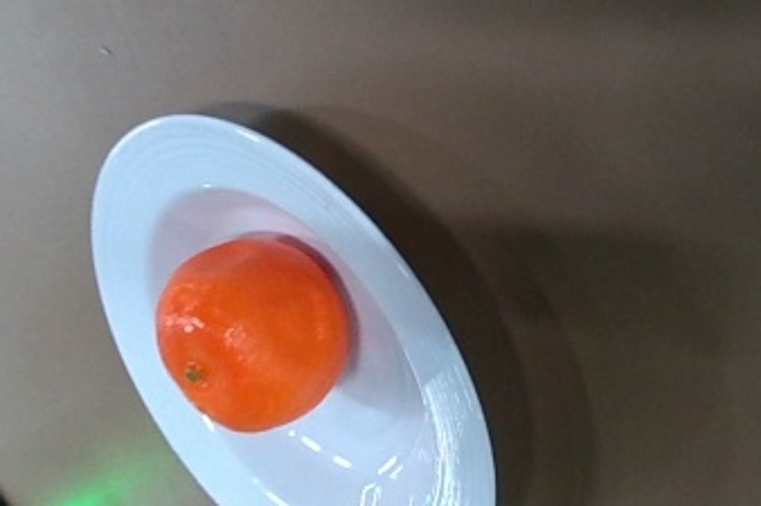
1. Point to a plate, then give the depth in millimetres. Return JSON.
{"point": [404, 500], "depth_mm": 347}
